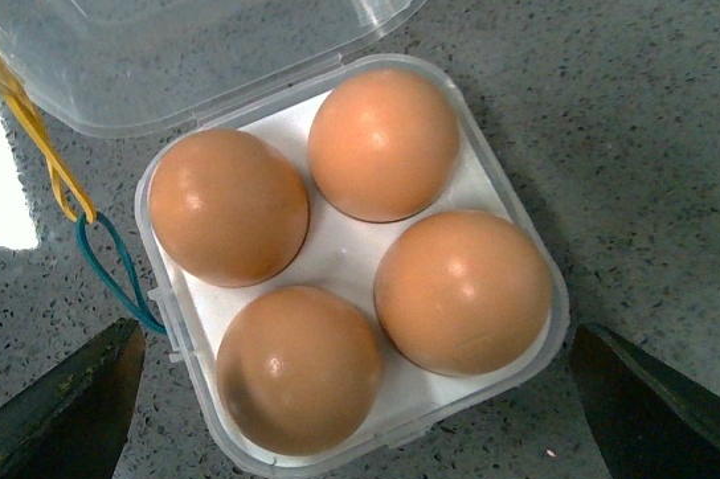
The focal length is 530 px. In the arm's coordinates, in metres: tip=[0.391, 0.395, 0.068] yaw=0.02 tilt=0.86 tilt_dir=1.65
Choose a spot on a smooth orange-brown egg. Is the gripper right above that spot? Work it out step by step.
Smooth orange-brown egg: at (298, 368)
Where the gripper would land: (345, 347)
Offset right in the image ~ -0.010 m
Offset up in the image ~ -0.005 m
Image right, in the arm's axes = (cos(yaw), sin(yaw)) = (cos(0.02), sin(0.02)) = (1.000, 0.020)
Image up, in the arm's axes = (-sin(yaw), cos(yaw)) = (-0.020, 1.000)
Move = offset right * image right + offset up * image up = -0.010 * (1.000, 0.020) + (-0.005) * (-0.020, 1.000) = (-0.010, -0.005) m
New position = tip + move = (0.391, 0.395) + (-0.010, -0.005) = (0.381, 0.390) m
Length of the move = sqrt((-0.010)**2 + (-0.005)**2) = 0.011 m
Lined up (within 0.02 m)? 0.011 < 0.02, so yes
